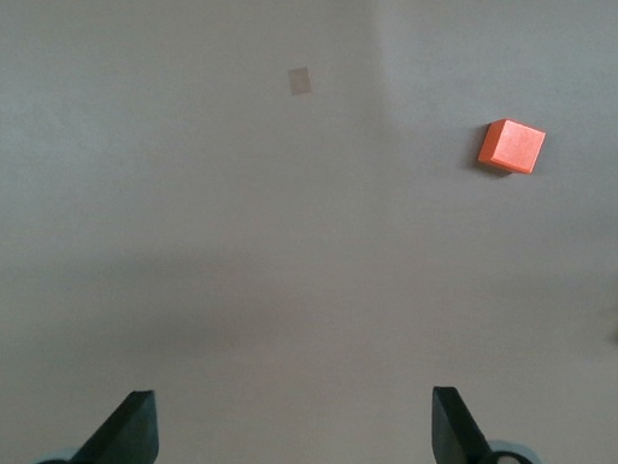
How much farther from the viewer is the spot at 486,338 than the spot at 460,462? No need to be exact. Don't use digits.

Forty-seven centimetres.

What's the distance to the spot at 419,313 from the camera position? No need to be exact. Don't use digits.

Fifty-nine centimetres.

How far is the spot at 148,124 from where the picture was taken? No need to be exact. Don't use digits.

Fifty-six centimetres.

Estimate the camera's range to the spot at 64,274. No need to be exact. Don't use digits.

Fifty-nine centimetres.

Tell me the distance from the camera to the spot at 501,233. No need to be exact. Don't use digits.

Fifty-seven centimetres.

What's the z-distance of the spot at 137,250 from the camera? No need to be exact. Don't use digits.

Fifty-eight centimetres.

